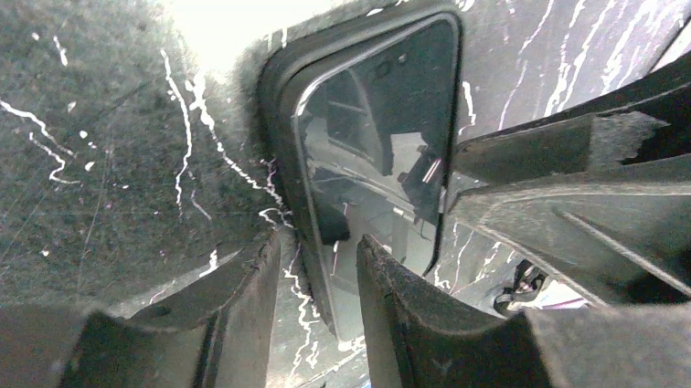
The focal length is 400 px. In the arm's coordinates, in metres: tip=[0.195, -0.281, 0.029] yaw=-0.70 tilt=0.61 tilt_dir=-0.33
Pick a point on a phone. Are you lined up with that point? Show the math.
Phone: at (357, 95)
Spot straight below the gripper: (316, 237)
Offset right in the picture: about 0.014 m
Offset up in the picture: about 0.055 m
Picture right, in the arm's axes = (cos(yaw), sin(yaw)) = (cos(-0.70), sin(-0.70)) = (0.765, -0.644)
Picture up, in the arm's axes = (-sin(yaw), cos(yaw)) = (0.644, 0.765)
Move = offset right * picture right + offset up * picture up = 0.014 * (0.765, -0.644) + 0.055 * (0.644, 0.765) = (0.046, 0.033) m
Goal = tip + move = (0.195, -0.281) + (0.046, 0.033) = (0.241, -0.248) m
Distance to move = sqrt(0.046^2 + 0.033^2) = 0.057 m
Lined up (within 0.02 m)? 0.057 >= 0.02, so no
